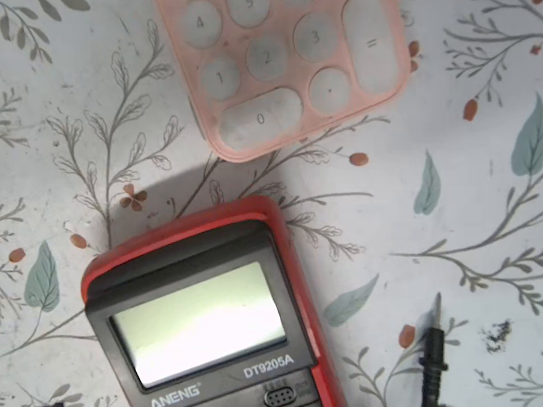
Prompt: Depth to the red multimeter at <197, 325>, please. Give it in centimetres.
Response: 14.5

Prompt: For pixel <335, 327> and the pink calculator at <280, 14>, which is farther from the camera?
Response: pixel <335, 327>

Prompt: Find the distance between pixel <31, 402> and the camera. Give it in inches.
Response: 7.5

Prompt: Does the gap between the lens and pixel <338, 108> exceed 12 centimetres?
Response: Yep.

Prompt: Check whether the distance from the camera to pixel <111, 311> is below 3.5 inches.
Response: Nope.

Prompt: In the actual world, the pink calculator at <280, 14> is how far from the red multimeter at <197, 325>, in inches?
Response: 4.7

